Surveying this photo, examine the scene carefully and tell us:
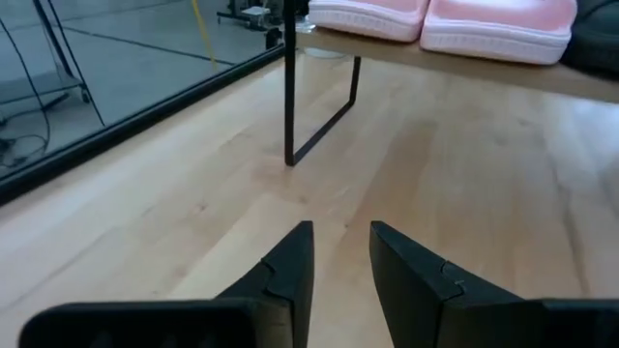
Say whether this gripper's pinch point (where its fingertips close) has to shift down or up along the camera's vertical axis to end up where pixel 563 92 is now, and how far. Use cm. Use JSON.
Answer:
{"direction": "up", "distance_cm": 7.5}

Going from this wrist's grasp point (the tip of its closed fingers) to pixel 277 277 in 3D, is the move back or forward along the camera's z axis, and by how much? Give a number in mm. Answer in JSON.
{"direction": "back", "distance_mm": 44}

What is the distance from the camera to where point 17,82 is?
2.162m

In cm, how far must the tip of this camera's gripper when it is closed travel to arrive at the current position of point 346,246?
17.1

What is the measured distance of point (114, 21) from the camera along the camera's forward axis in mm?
3611

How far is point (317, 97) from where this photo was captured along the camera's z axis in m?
0.521

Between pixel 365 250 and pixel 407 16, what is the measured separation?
0.607ft

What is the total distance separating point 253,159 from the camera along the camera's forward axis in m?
0.374

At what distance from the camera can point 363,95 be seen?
1.753 ft

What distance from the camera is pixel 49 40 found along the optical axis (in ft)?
8.816

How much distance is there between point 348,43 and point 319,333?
0.212m

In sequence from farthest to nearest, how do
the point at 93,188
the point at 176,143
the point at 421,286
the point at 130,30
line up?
the point at 130,30 > the point at 176,143 > the point at 93,188 > the point at 421,286

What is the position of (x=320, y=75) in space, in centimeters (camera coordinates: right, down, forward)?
(1.6, -19.3, 59.8)

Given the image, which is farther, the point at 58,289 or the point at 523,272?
the point at 523,272

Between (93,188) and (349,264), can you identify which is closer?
(349,264)

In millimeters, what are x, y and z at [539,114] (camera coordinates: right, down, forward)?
(363, -99, 495)

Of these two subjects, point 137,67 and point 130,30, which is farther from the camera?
point 130,30

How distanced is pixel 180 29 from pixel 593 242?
4.102m

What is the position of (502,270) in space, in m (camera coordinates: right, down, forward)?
(0.159, 0.078, 0.259)

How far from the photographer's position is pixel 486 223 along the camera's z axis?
0.988 feet

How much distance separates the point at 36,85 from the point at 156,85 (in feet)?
2.505

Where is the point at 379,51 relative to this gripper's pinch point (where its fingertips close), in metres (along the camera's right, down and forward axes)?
(0.041, -0.113, 0.125)

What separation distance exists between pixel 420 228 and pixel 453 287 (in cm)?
24.5

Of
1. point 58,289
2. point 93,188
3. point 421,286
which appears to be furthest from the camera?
point 93,188

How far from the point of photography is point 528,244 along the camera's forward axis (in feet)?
0.928

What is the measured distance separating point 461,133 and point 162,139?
0.406m

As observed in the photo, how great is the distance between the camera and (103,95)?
2288mm
